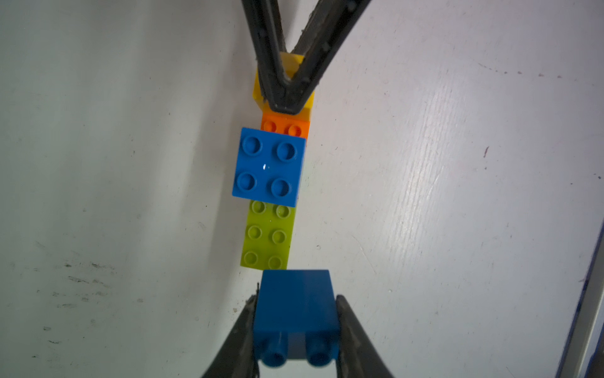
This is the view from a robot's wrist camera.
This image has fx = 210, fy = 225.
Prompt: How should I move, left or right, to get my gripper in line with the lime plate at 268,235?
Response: left

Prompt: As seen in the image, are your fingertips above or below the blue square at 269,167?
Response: below

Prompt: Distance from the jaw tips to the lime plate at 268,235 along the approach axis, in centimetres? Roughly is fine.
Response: 5 centimetres

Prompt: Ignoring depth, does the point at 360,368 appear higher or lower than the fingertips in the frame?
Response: lower

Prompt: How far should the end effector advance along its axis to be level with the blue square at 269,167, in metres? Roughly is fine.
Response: 0.05 metres

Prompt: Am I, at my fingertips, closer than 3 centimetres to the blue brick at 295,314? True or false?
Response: true

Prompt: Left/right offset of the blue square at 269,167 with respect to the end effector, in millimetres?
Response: left by 16 millimetres

